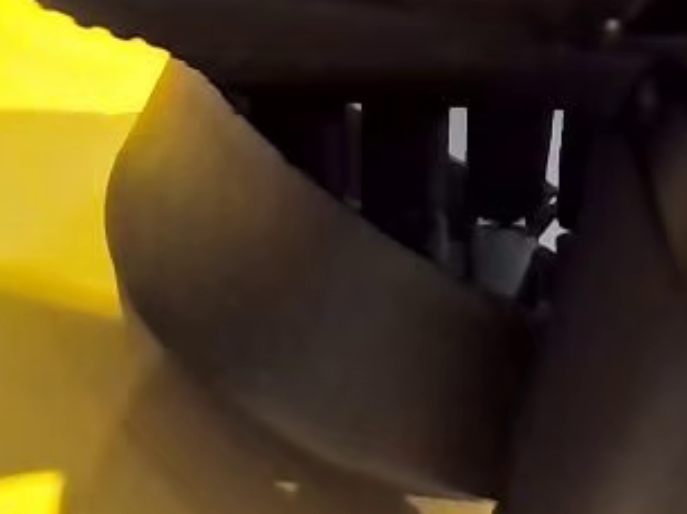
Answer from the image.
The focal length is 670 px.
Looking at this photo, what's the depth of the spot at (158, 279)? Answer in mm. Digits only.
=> 88
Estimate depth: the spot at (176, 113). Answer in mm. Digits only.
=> 88
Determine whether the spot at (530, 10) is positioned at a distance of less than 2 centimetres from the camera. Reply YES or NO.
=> NO
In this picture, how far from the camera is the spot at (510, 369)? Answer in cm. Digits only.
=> 7.3
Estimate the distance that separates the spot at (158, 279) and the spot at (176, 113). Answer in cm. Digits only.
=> 2.1
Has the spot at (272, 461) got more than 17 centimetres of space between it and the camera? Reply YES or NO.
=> NO
